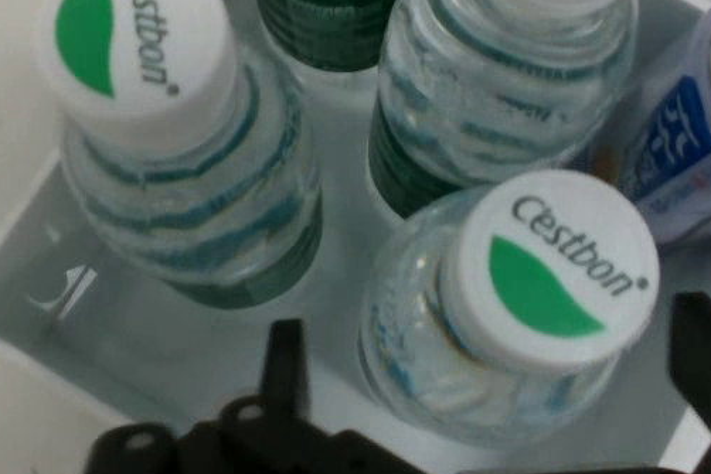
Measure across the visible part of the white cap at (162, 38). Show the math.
Real size ≈ 3.0 cm
Edges: (57, 97), (222, 5)
Size in the image = √((222 − 57)² + (97 − 5)²) = 189 px
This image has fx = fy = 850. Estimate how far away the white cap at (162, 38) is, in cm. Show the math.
Distance = focal length × real size ÷ size in the image = 850 × 3.0 ÷ 189 = 13.5 cm
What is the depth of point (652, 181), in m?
0.240
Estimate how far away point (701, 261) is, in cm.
29.3
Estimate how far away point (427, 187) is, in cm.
24.3
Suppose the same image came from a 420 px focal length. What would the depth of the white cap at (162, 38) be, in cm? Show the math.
Distance = focal length × real size ÷ size in the image = 420 × 3.0 ÷ 189 = 6.7 cm
